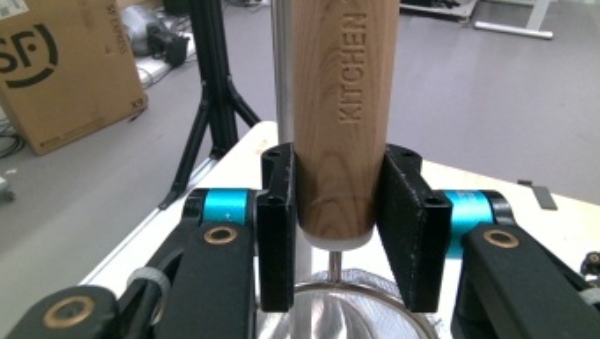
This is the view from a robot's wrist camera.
Q: I need to know: is point [187, 162] nearer the camera than point [544, 27] is? Return JSON.
A: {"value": true}
Q: Estimate the distance that separates point [442, 65] and point [495, 100]. Give it in m. Return JSON.
A: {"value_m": 0.46}
Q: what's the real distance point [544, 27] to point [171, 109]
Give it in m. Return JSON.
A: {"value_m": 2.87}
Q: Depth estimate for point [335, 93], please. Give it in m. Return JSON.
A: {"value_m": 0.08}
Q: Distance from camera: which is greater, point [442, 65] or point [171, 109]? Return JSON.
A: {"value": "point [442, 65]"}
